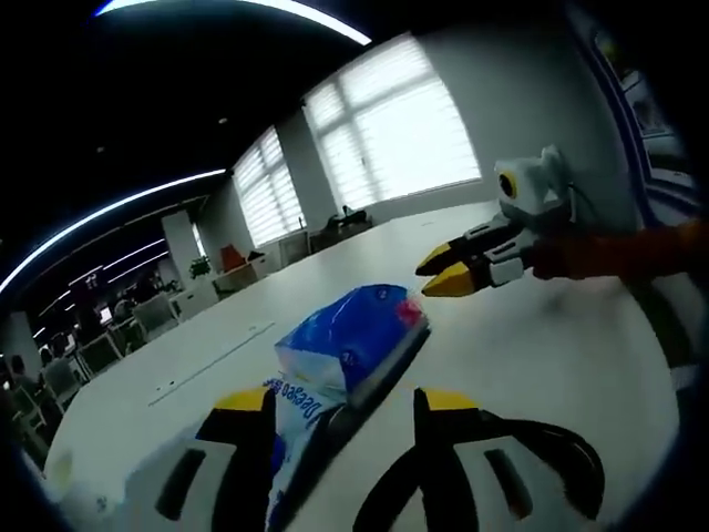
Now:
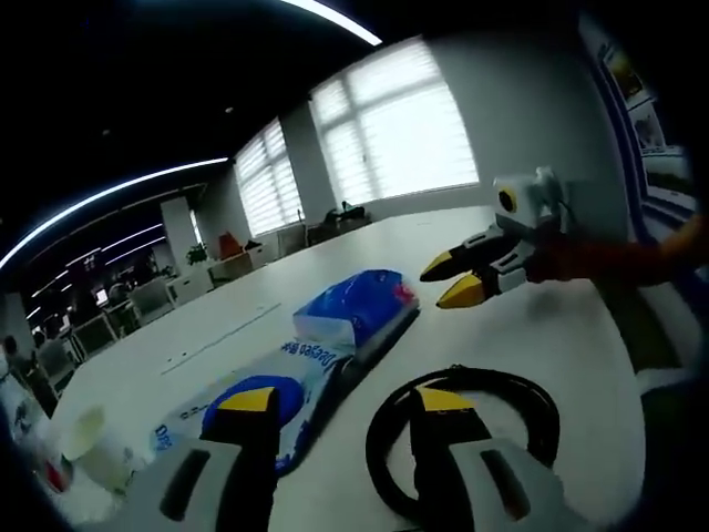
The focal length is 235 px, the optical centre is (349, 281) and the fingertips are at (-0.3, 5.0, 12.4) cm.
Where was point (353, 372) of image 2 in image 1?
[347, 421]
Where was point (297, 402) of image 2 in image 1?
[278, 457]
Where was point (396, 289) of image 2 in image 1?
[399, 308]
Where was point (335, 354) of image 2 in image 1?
[320, 403]
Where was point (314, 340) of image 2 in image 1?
[300, 379]
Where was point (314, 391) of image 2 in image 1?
[295, 448]
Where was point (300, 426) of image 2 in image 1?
[276, 495]
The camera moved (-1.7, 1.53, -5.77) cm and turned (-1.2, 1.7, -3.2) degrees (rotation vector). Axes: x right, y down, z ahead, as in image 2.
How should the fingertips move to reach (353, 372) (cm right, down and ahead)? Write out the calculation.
Match in image 1: (347, 421)
Lens distortion: too large to triangulate
Depth by eye ≈ 21.6 cm
Right of the camera ≈ 0.4 cm
Down from the camera ≈ 8.9 cm
From the fingertips = (right, down, depth) - fingertips = (0.4, 8.9, 21.6) - (-0.3, 5.0, 12.4) = (0.7, 3.9, 9.2) cm
Between the fingers? no
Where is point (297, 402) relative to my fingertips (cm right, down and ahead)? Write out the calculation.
Match in image 1: (278, 457)
Lens distortion: too large to triangulate
Depth by eye ≈ 18.0 cm
Right of the camera ≈ -4.5 cm
Down from the camera ≈ 10.5 cm
From the fingertips = (right, down, depth) - fingertips = (-4.5, 10.5, 18.0) - (-0.3, 5.0, 12.4) = (-4.2, 5.5, 5.6) cm
Between the fingers? no
